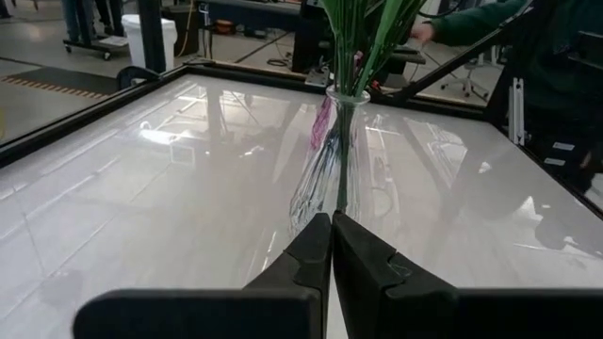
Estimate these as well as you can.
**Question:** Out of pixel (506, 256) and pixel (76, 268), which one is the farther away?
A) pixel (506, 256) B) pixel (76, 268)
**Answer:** A) pixel (506, 256)

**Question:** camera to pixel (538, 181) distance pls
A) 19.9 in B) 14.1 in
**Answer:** A) 19.9 in

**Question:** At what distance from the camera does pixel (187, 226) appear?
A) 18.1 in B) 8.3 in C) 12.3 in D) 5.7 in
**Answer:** C) 12.3 in

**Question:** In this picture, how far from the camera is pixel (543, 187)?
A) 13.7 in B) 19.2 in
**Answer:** B) 19.2 in

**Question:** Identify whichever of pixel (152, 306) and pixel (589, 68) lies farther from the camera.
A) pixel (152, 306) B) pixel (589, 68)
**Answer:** B) pixel (589, 68)

